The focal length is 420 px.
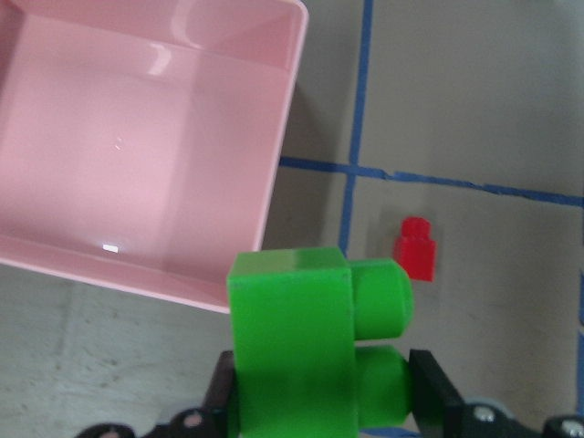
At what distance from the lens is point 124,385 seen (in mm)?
394

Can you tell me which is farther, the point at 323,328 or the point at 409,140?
the point at 409,140

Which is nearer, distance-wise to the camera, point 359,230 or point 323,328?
point 323,328

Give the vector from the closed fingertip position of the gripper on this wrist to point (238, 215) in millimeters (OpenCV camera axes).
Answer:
(-68, -60, 252)

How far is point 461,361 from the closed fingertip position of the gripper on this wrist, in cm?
29.3

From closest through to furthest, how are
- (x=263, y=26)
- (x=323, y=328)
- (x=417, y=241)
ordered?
(x=323, y=328) < (x=263, y=26) < (x=417, y=241)

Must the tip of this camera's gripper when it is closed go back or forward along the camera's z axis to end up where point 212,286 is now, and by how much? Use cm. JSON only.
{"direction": "forward", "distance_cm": 22.4}

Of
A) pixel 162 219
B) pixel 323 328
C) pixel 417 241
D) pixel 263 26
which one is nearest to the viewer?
pixel 323 328

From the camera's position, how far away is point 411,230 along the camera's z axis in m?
0.39

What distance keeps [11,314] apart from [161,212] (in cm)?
17.1

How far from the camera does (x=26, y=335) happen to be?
1.302 feet

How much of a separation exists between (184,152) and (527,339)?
1.245 feet

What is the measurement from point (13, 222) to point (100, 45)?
19.6 centimetres

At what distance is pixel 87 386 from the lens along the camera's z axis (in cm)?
39.3

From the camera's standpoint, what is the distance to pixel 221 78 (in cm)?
42.5

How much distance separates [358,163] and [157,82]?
0.714 ft

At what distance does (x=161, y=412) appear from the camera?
392 millimetres

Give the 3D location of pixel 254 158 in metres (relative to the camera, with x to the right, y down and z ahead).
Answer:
(-0.043, -0.057, 0.418)

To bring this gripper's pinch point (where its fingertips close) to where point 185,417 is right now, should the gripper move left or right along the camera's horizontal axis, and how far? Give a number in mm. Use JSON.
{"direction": "left", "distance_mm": 39}

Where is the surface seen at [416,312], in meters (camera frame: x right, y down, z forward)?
(0.114, 0.093, 0.406)

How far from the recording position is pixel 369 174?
419 mm

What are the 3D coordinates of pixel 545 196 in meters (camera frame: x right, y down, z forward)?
(0.247, -0.019, 0.419)

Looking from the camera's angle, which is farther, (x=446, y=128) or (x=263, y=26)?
(x=446, y=128)

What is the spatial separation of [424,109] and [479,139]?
0.206ft

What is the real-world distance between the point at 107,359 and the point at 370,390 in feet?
1.11

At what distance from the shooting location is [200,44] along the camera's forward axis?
1.359ft

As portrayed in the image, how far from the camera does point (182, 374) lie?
15.58 inches
